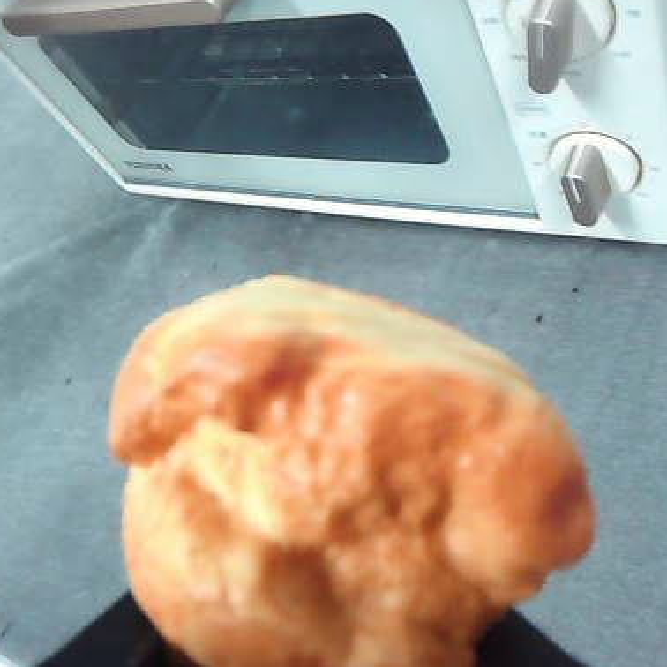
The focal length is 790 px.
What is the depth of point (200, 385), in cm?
8.0
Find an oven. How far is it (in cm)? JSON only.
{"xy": [431, 73], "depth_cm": 32.1}
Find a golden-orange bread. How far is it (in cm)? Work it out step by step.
Pixel: (343, 514)
Endpoints: (126, 357), (496, 616)
Size in the image = √((496 - 126)² + (616 - 357)²) = 452 px
Real size ≈ 4.8 cm
Depth = focal length × real size / size in the image = 790 × 4.8 / 452 = 8.4 cm
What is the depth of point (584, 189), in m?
0.313
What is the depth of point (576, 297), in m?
0.388
